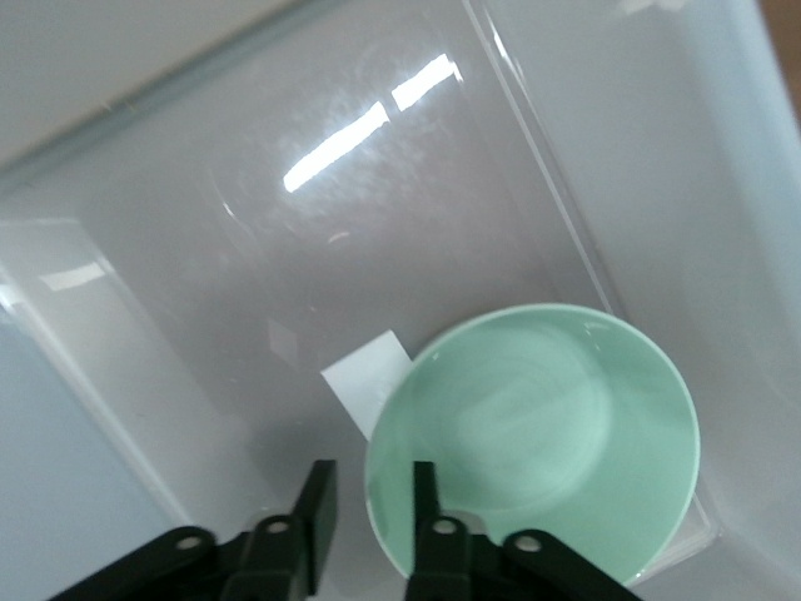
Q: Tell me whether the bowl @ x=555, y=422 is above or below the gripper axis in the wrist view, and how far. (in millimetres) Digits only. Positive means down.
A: -8
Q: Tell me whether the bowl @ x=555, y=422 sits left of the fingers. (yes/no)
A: no
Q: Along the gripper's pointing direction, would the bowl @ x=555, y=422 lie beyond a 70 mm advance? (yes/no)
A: no
